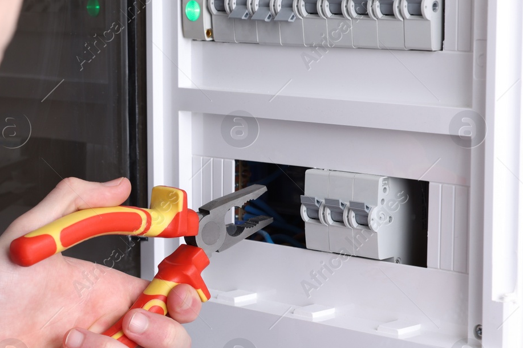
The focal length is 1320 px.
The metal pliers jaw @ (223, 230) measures 29mm across.
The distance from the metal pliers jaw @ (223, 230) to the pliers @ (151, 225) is 58mm.
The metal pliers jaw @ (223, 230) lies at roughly 781mm from the camera.
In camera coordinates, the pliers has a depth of 742mm.
